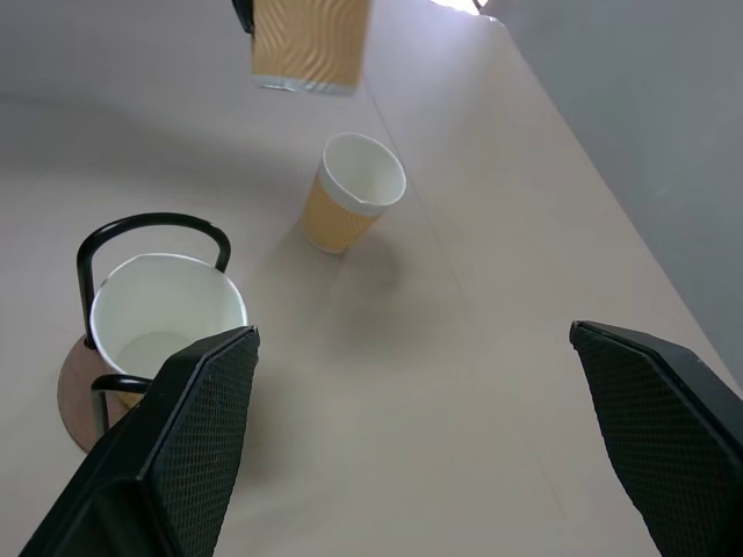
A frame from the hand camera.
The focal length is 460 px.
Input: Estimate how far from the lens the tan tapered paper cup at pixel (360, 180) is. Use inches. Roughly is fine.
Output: 15in from the camera.
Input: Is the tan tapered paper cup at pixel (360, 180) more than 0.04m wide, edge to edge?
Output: Yep.
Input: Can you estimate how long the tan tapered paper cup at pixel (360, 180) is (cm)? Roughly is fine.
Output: close to 10cm
